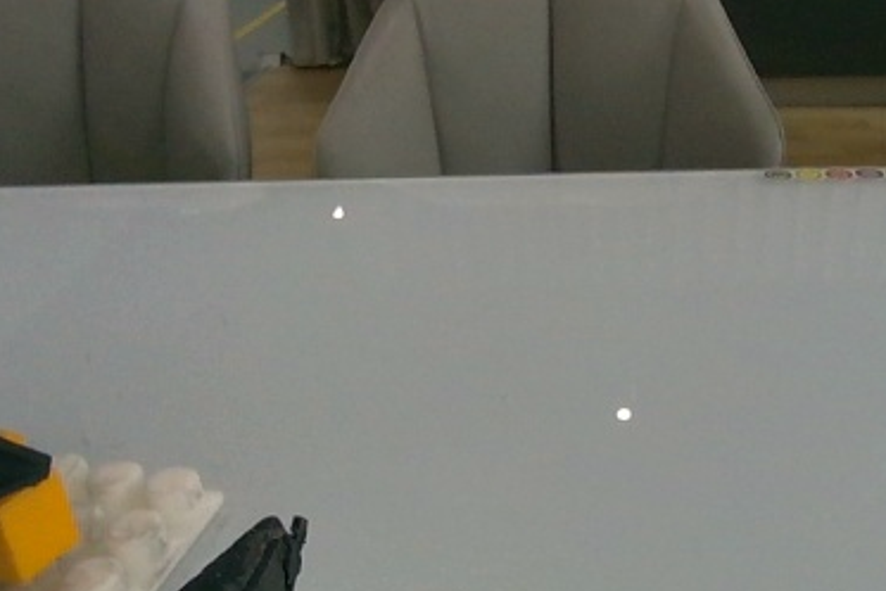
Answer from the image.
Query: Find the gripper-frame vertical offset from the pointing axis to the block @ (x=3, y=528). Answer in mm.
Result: 196 mm down.
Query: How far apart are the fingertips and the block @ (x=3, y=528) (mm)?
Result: Around 371 mm.
